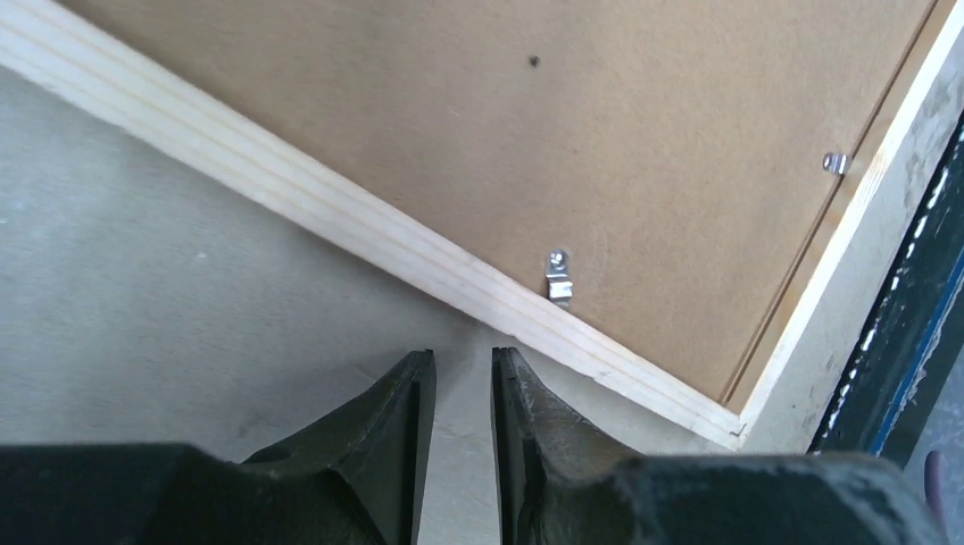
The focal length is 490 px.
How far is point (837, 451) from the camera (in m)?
0.289
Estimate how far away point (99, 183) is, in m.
0.104
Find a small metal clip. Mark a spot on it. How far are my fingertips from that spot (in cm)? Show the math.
Where the fingertips would meet: pixel (463, 360), depth ≈ 14.8 cm
Small metal clip: pixel (558, 276), depth ≈ 15.9 cm
Ahead = object depth − fingertip depth = 15.9 − 14.8 = 1.1 cm
Right of the fingertips ≈ 3.0 cm
Down from the fingertips ≈ -2.5 cm
Distance = √(ahead² + right² + down²) = √(1.1² + 3.0² + (-2.5)²) = 4.1 cm
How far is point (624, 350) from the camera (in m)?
0.172
